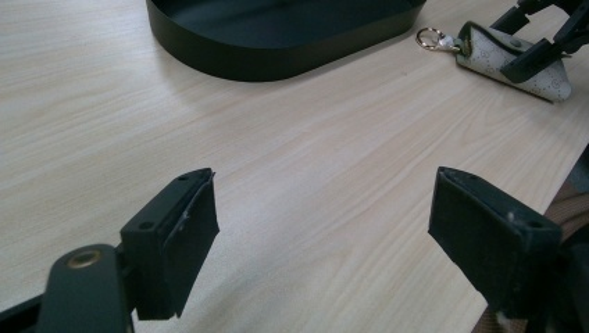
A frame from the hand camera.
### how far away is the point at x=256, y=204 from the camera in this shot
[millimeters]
170

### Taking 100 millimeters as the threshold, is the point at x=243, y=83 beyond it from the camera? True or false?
true

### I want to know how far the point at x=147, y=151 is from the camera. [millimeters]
175

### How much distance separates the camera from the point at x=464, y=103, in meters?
0.266

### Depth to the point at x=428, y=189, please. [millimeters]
202

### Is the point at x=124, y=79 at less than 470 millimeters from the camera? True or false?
true

